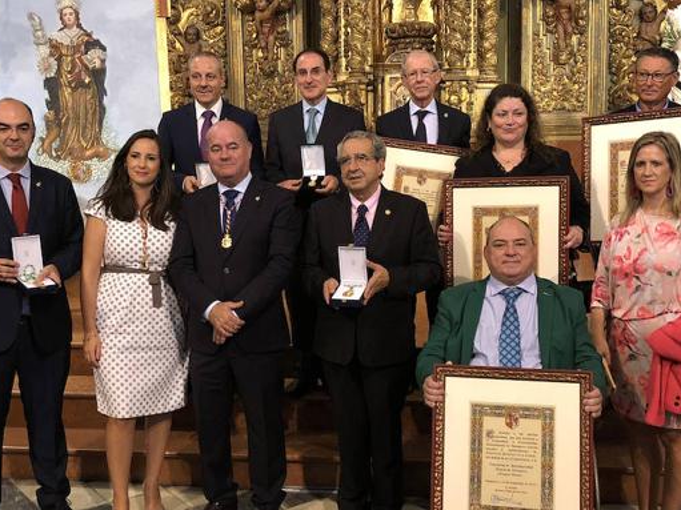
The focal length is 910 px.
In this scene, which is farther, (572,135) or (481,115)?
(572,135)

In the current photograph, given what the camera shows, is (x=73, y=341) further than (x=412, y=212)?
Yes

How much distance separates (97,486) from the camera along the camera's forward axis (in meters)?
4.88

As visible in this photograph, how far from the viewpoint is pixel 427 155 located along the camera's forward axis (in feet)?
14.3

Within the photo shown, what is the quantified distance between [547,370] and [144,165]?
75.5 inches

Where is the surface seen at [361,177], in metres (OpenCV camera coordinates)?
(0.09, -0.33, 3.85)

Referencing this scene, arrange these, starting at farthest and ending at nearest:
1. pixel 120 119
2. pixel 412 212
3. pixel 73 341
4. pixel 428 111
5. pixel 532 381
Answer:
1. pixel 120 119
2. pixel 73 341
3. pixel 428 111
4. pixel 412 212
5. pixel 532 381

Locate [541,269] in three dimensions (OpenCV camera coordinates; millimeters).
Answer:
(873, 64, 3960)

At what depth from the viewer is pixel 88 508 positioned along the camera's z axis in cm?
457

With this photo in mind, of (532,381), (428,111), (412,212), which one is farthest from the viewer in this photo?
(428,111)

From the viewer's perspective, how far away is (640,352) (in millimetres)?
3671

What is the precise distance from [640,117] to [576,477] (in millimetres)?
1763

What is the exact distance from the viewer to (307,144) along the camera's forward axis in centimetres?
458

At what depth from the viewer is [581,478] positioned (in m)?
3.23

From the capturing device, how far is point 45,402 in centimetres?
416

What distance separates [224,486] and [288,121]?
1878 mm

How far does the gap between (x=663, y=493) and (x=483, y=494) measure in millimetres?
909

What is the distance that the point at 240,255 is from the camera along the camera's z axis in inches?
156

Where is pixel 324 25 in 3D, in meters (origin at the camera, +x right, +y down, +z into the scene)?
(-0.14, -2.00, 7.92)

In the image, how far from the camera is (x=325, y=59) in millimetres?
4742

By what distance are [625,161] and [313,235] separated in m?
1.47

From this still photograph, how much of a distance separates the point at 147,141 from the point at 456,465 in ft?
6.25
